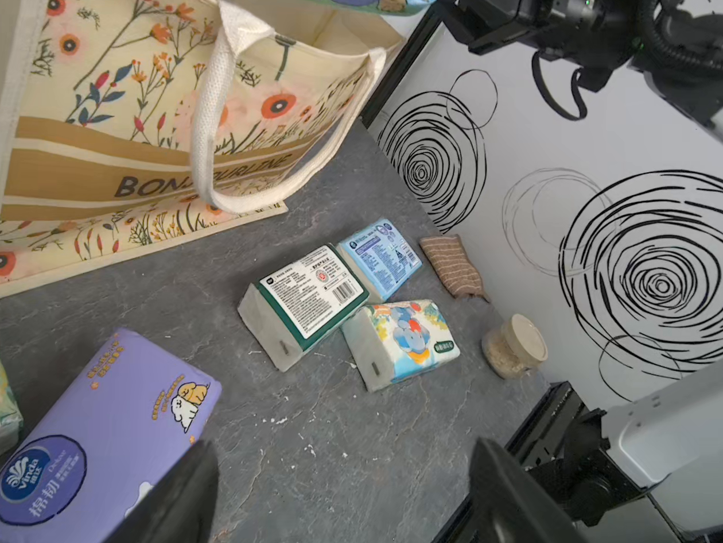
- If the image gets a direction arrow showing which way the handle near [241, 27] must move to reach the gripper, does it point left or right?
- Right
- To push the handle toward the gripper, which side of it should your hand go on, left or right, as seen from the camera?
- Left
